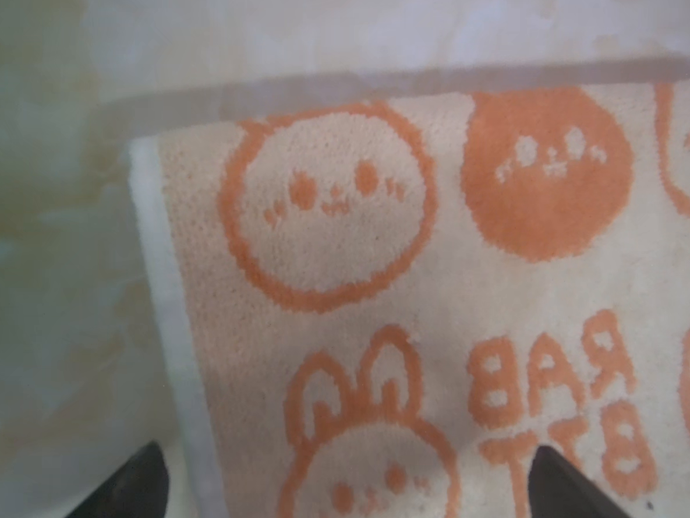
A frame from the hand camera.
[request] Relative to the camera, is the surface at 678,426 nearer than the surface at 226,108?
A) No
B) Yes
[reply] A)
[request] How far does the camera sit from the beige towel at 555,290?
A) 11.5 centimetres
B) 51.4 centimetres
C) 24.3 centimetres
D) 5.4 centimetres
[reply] A)
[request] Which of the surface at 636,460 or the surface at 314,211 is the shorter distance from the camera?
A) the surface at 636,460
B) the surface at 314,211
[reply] B)
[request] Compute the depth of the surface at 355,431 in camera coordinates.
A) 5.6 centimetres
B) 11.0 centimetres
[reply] B)
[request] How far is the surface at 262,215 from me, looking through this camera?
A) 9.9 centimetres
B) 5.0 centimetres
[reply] A)
